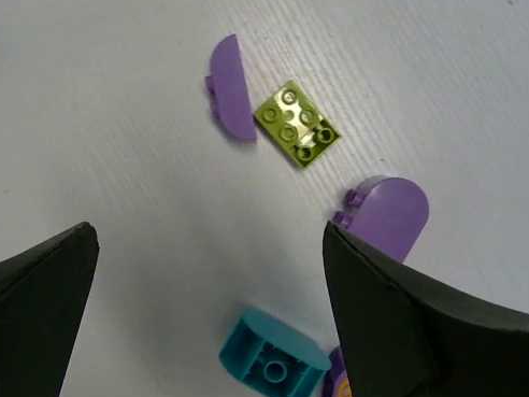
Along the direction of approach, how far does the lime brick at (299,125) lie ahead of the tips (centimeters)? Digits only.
11.0
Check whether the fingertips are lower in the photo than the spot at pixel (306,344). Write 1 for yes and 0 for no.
0
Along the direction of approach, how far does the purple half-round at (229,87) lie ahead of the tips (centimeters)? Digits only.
12.0
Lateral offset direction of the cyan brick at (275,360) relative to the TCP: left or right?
right
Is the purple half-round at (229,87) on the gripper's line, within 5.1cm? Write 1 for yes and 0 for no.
1
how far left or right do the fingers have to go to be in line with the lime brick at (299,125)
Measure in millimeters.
right: 50
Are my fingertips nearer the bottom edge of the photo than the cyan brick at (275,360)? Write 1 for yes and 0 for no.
0
